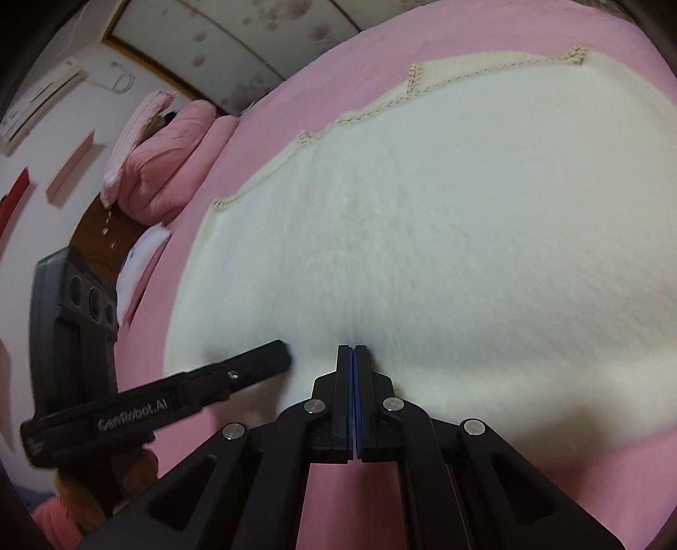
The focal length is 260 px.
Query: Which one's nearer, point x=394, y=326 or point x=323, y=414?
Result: Closer: point x=323, y=414
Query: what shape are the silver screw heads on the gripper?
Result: they're round.
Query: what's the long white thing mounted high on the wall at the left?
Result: an air conditioner
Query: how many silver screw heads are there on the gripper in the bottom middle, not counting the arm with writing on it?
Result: there are four.
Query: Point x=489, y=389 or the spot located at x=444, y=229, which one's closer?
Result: Should be point x=489, y=389.
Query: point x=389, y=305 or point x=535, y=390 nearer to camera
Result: Point x=535, y=390 is closer to the camera.
